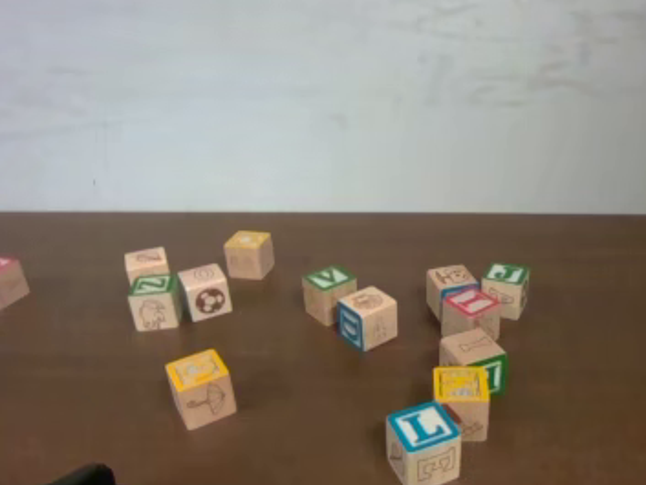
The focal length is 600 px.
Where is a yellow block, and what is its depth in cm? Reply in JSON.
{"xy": [200, 368], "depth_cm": 34.8}
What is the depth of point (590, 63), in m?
0.547
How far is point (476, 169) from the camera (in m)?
0.601
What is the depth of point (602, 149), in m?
0.586
